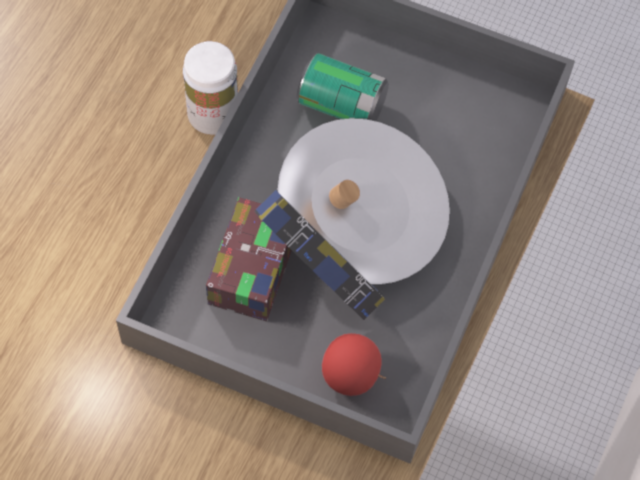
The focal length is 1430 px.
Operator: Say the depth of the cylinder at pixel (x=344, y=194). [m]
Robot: 1.86
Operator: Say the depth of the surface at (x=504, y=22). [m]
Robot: 3.06
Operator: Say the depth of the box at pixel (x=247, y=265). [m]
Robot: 1.83
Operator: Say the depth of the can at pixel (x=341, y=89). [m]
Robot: 1.94
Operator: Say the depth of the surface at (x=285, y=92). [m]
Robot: 2.02
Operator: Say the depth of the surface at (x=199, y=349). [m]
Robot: 1.76
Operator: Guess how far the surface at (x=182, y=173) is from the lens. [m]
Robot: 1.96
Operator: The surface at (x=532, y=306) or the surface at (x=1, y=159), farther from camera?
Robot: surface at (x=532, y=306)
